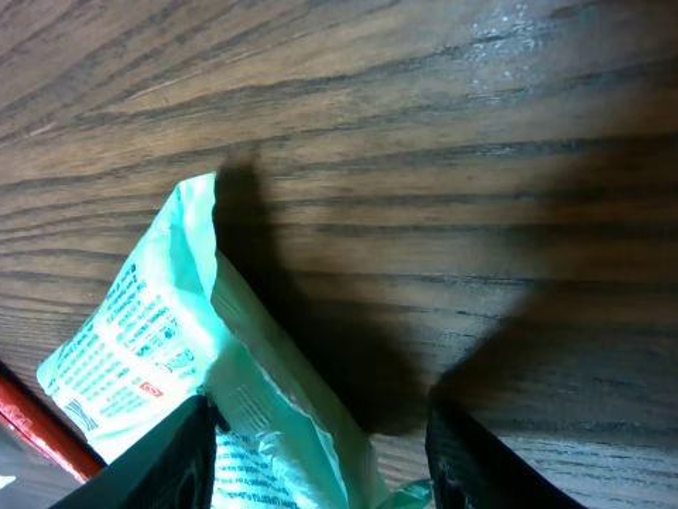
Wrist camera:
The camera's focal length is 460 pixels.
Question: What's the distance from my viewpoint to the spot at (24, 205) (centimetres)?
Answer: 13.0 centimetres

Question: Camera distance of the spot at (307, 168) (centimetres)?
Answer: 8.1 centimetres

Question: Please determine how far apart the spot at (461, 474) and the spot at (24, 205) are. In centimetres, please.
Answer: 13.4 centimetres

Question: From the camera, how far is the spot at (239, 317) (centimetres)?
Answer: 8.7 centimetres

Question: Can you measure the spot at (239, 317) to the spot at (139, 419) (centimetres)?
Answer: 4.7 centimetres

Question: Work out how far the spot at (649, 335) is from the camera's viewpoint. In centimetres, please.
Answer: 7.0 centimetres

